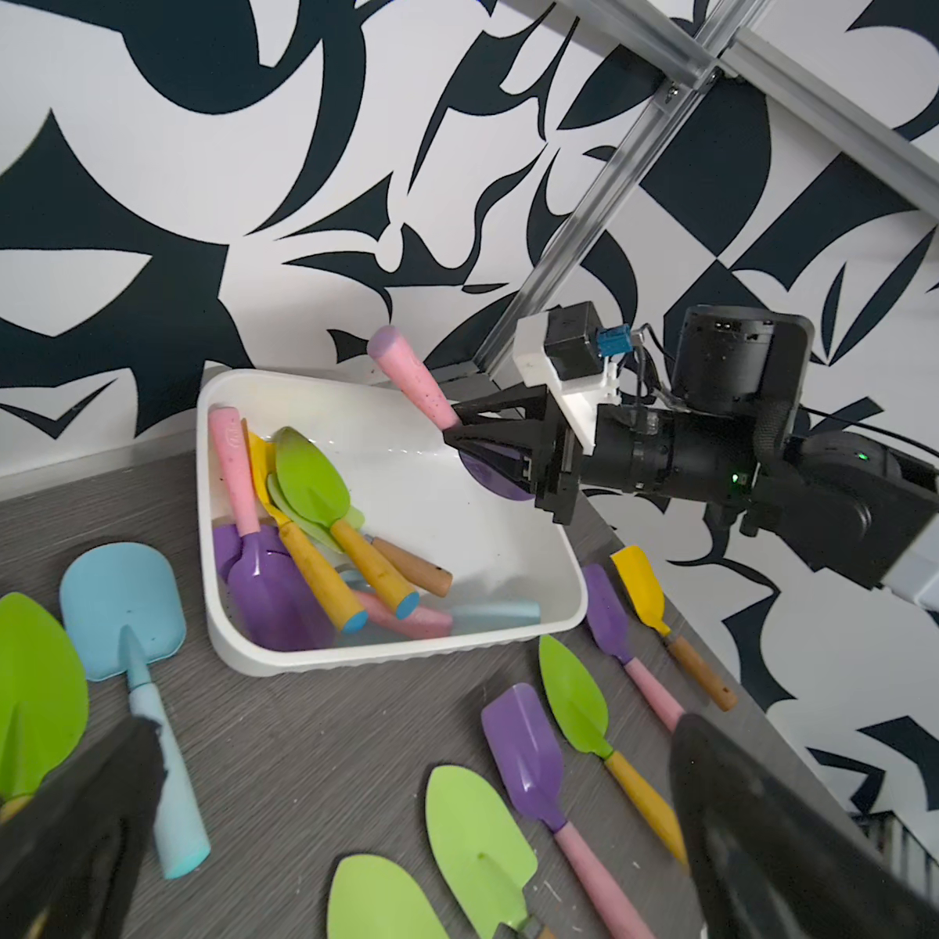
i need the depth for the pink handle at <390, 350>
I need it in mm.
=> 344
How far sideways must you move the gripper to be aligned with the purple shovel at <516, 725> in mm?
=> 95 right
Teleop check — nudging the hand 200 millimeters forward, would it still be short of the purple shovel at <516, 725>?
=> Yep.
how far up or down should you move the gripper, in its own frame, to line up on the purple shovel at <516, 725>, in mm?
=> 306 down
